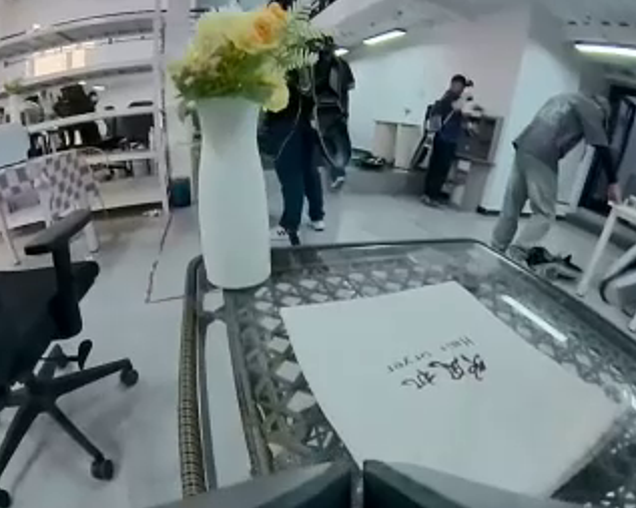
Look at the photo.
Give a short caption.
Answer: Handwritten sign on a glass table
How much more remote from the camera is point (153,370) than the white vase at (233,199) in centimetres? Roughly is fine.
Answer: 71 centimetres
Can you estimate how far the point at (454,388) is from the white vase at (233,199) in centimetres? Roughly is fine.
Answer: 32 centimetres
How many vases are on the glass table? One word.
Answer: One
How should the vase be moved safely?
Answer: Grip its body firmly and keep it upright so it doesn't tip or spill the flowers.
